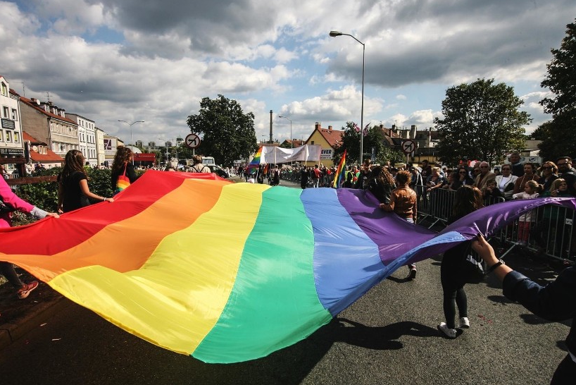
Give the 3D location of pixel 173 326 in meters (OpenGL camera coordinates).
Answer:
(-0.83, -0.97, -2.23)

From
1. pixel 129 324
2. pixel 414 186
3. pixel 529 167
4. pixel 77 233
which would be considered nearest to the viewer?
pixel 129 324

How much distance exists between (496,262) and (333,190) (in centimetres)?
414

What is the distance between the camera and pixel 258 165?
1048 inches

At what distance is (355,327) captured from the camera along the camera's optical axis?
3.83 meters

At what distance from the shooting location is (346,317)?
4081 mm

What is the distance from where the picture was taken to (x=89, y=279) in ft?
7.66

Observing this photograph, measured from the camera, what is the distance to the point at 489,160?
136 feet

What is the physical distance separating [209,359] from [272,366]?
4.08 ft

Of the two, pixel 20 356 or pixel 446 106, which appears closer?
pixel 20 356

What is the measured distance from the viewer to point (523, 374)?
9.66 ft

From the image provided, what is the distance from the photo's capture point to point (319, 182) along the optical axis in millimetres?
27752

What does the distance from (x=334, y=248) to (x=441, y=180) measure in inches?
336

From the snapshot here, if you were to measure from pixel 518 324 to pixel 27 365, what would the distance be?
5.63m

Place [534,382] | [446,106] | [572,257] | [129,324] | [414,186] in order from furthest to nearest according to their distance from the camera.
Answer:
[446,106], [414,186], [572,257], [534,382], [129,324]

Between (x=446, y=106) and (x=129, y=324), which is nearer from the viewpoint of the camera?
(x=129, y=324)

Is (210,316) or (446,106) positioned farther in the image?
(446,106)

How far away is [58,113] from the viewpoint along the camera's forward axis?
7091 cm

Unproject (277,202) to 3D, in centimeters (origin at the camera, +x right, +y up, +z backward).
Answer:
(-18, -17, -514)

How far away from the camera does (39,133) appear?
197ft

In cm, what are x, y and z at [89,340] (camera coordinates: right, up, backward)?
(-228, -170, -353)

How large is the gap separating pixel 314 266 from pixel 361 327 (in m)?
1.18

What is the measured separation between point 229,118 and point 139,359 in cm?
3591
